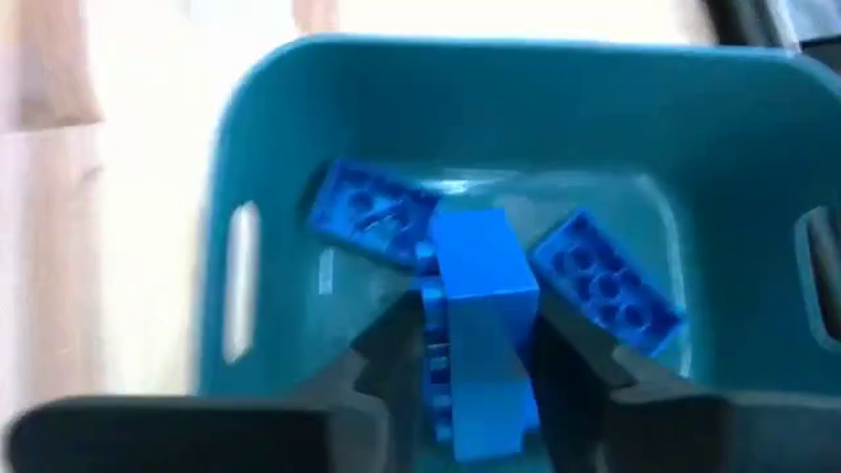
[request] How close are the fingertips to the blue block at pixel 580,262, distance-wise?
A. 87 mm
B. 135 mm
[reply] A. 87 mm
